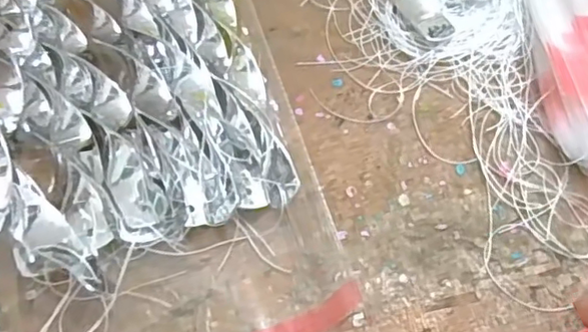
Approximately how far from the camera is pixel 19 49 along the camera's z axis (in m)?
0.357

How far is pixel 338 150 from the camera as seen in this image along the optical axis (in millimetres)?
351

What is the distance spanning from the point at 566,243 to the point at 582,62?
0.397ft

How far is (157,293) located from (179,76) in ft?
0.407

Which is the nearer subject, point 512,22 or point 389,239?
point 389,239

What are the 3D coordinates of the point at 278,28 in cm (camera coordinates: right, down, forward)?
(-0.9, -9.5, 39.9)

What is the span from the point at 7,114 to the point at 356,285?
208 mm

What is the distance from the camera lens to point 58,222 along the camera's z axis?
32.6 cm

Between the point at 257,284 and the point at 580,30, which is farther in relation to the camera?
the point at 580,30

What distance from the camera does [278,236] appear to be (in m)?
0.325

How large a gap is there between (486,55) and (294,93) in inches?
5.11

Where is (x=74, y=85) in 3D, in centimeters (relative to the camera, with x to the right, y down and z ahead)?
(-13.2, -5.0, 36.9)

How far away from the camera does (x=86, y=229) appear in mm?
327

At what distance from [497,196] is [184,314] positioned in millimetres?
182

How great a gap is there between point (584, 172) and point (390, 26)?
15.7cm

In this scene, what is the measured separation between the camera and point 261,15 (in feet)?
1.323

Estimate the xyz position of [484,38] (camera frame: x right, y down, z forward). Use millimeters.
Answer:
(129, -86, 373)

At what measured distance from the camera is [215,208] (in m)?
0.330

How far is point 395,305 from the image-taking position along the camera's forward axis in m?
0.306

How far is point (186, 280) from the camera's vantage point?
0.319m
